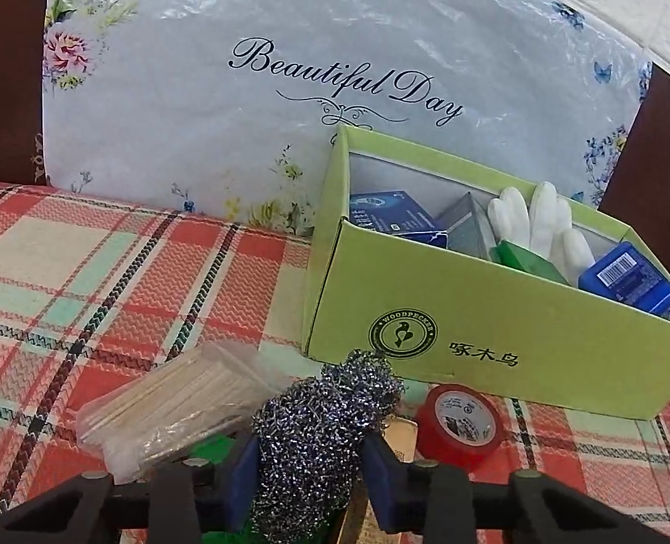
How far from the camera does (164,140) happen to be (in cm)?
34.5

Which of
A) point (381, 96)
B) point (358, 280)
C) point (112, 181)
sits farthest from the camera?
point (112, 181)

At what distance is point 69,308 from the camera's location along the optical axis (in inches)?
9.33

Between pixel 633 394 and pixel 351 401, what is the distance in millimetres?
245

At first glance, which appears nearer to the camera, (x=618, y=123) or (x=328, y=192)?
(x=328, y=192)

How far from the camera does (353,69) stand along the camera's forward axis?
0.322 metres

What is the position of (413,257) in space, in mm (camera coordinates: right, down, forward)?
(36, -7, 216)

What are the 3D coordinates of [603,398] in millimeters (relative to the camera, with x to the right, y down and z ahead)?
(188, 82, 276)

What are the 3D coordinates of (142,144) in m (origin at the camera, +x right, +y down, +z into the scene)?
(-0.153, -0.107, 0.345)

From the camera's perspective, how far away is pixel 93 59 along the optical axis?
30.1 centimetres

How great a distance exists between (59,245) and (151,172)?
107mm

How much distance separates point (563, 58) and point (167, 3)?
11.83 inches

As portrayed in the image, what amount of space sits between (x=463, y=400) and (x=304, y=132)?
227 millimetres

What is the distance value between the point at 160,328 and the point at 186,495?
17.9 cm

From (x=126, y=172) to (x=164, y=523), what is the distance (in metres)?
0.350

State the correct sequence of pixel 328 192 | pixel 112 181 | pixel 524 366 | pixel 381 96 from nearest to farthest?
pixel 524 366
pixel 328 192
pixel 381 96
pixel 112 181

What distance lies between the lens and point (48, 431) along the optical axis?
17.2 centimetres

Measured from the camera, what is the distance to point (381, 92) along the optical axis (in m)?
0.331

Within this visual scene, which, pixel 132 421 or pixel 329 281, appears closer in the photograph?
pixel 132 421

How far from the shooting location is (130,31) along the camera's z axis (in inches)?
11.55

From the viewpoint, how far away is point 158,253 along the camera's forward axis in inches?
11.89

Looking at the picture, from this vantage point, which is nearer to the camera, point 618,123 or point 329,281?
point 329,281

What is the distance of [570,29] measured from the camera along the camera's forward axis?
297 millimetres
